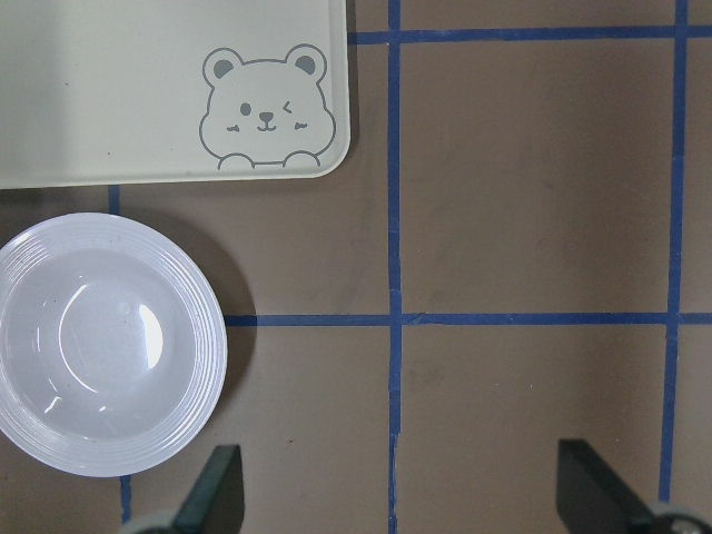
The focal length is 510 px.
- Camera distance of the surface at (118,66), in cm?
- 43.4cm
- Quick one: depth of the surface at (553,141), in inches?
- 17.0in
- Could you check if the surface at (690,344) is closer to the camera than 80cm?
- Yes
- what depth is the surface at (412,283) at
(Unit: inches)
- 17.5in
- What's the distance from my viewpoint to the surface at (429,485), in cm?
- 45.9cm
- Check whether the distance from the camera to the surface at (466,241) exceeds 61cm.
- No
